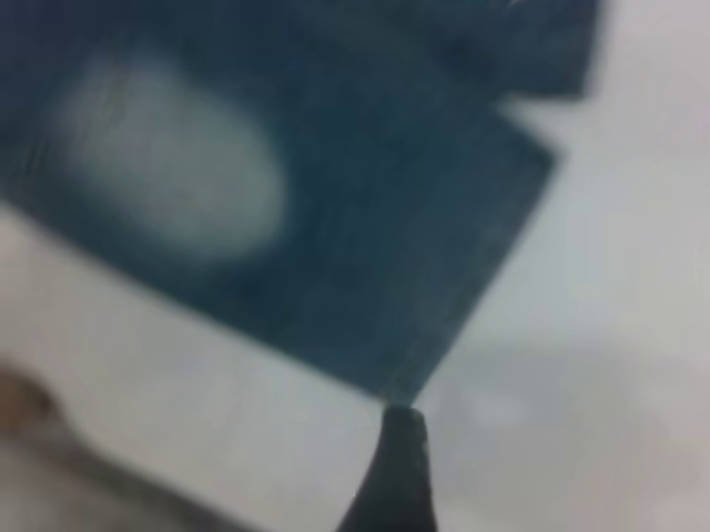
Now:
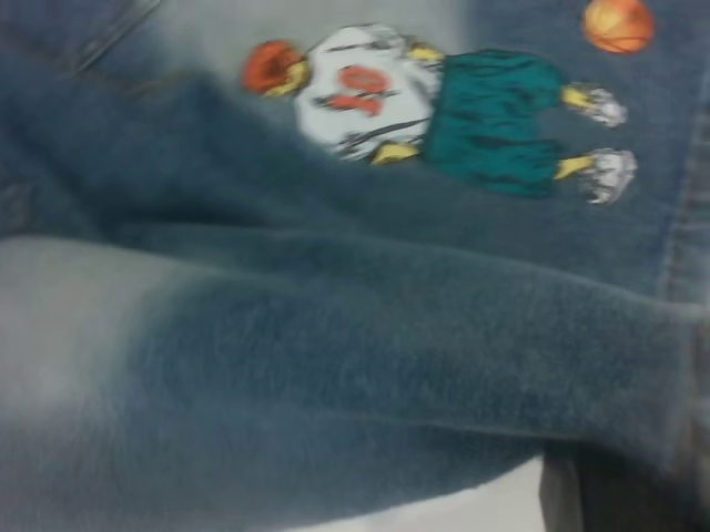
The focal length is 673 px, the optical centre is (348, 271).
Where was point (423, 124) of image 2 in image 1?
out of view
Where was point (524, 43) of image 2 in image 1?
out of view
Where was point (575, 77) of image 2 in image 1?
out of view
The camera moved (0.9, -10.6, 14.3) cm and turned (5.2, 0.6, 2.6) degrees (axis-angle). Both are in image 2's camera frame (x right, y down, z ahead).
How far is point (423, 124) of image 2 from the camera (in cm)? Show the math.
Match in image 1: out of view, so can't triangulate
Depth ≈ 30.2 cm
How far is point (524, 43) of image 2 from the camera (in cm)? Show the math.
Match in image 1: out of view, so can't triangulate
Depth ≈ 30.6 cm
